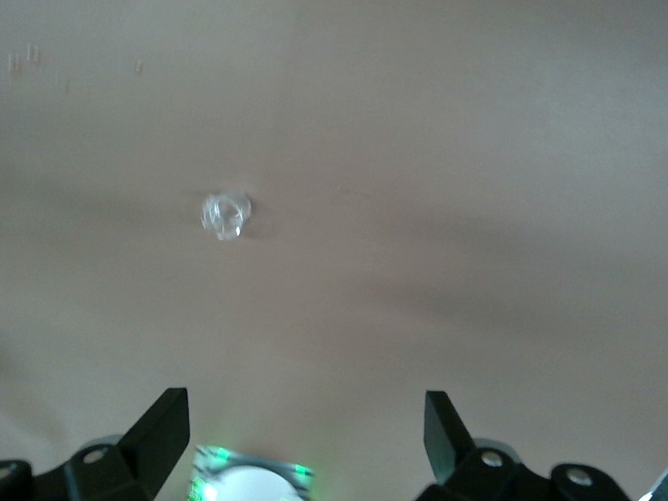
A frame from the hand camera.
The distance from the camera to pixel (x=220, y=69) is 0.47m.
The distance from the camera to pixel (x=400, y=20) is 0.45m.
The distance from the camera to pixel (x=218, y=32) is 0.46m.
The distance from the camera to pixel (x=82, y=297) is 0.58m.
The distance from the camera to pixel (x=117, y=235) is 0.55m.
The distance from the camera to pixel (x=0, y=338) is 0.61m.
